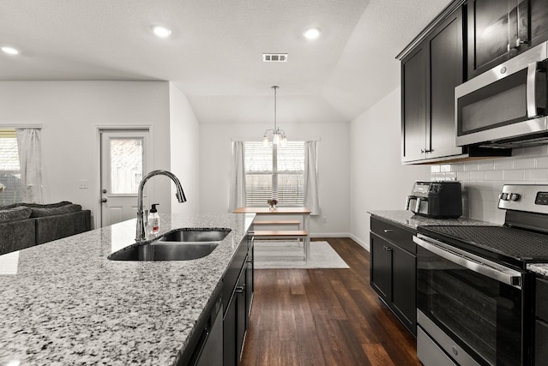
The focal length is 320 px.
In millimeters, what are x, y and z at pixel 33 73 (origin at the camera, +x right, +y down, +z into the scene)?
(-3311, -1514, 4385)

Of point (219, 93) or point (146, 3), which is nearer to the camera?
point (146, 3)

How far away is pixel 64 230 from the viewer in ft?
13.3

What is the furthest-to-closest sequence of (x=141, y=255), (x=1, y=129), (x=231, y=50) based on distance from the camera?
1. (x=1, y=129)
2. (x=231, y=50)
3. (x=141, y=255)

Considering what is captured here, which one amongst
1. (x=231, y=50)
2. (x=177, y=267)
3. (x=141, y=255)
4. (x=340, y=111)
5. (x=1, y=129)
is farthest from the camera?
(x=340, y=111)

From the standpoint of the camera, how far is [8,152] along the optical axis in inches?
192

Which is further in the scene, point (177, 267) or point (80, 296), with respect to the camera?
point (177, 267)

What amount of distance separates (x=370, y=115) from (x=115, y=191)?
419cm

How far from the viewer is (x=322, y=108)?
613 centimetres

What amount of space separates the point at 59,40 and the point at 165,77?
1.36m

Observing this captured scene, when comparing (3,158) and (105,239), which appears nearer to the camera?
(105,239)

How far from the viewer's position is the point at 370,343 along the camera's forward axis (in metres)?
2.33

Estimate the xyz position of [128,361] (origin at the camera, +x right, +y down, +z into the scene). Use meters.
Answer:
(-0.24, 0.29, 0.52)

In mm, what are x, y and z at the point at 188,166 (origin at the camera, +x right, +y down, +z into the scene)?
(-1523, -290, 5643)

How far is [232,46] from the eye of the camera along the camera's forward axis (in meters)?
3.50

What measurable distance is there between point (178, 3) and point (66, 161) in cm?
332

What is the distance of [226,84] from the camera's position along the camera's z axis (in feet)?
16.1

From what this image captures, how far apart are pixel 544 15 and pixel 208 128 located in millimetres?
5855

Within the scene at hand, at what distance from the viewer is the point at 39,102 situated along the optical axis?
15.4ft

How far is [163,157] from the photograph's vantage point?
4.64 metres

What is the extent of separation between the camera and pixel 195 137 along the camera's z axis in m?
6.24

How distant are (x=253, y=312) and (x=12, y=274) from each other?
2.16m

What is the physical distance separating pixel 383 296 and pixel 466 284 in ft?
4.47
